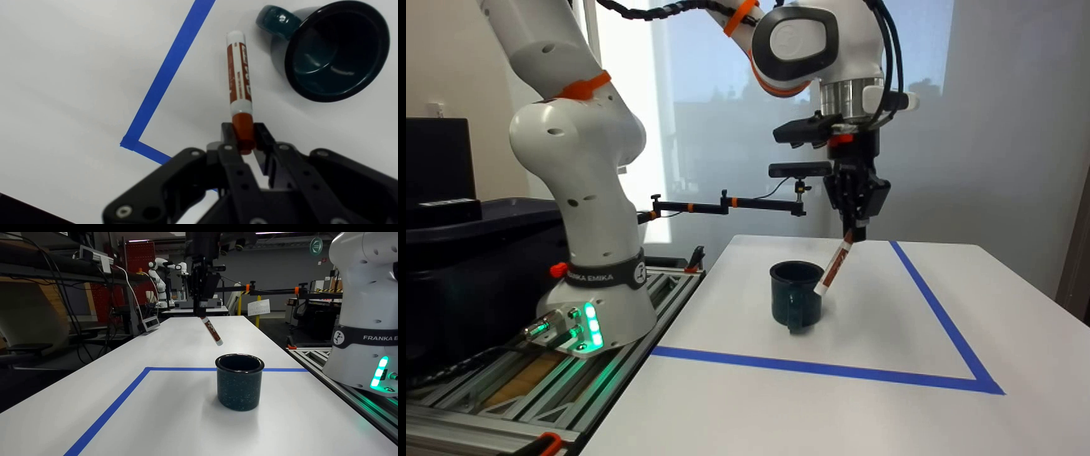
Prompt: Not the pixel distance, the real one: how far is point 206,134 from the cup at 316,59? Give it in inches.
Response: roughly 7.9in

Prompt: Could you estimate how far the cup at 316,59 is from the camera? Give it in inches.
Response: Estimated at 12.1in.

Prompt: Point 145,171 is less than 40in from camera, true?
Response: Yes

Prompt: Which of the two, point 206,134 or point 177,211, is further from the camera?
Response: I think point 206,134.

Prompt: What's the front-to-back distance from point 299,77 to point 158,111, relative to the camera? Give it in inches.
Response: I'd say 3.7in.

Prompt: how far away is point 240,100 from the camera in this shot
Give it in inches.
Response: Estimated at 7.2in.

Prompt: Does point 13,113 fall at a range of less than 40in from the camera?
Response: Yes

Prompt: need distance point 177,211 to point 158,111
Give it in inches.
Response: ~10.9in

